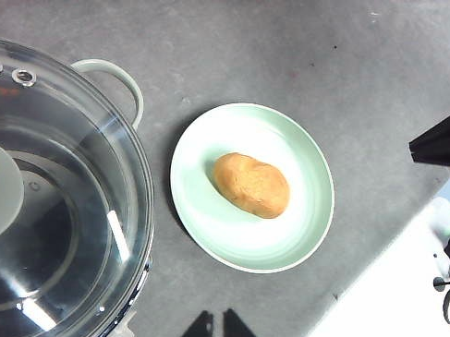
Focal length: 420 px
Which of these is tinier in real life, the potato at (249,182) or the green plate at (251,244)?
the potato
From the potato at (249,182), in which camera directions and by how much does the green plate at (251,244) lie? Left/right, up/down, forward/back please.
right 0.004 meters; down 0.069 meters; forward 0.034 meters
